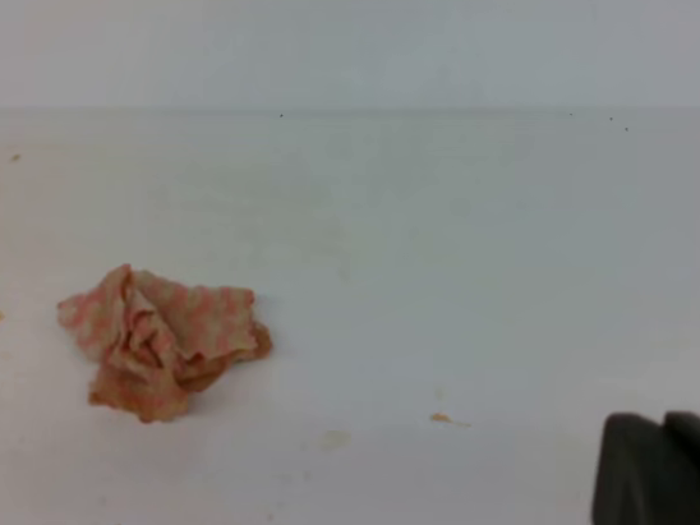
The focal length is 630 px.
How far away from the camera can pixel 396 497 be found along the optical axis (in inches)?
10.38

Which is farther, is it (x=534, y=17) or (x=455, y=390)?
(x=534, y=17)

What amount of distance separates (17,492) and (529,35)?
431 mm

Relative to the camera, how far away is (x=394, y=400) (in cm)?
30.2

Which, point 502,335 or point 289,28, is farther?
point 289,28

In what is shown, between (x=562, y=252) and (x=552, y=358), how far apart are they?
84 millimetres

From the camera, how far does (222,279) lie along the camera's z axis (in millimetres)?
362

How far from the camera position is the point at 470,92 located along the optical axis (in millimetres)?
486

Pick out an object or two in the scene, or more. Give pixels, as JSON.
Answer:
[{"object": "rag", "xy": [159, 339]}]

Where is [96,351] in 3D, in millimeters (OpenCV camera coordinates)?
(-121, 43, 305)

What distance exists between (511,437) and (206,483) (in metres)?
0.135

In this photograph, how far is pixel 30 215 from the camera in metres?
0.405

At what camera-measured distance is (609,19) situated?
46.5cm

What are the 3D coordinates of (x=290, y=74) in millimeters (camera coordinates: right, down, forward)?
(-47, -147, 489)

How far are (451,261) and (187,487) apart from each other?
0.196 meters

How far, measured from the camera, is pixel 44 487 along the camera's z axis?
10.10 inches

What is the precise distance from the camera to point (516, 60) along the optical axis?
47.8cm
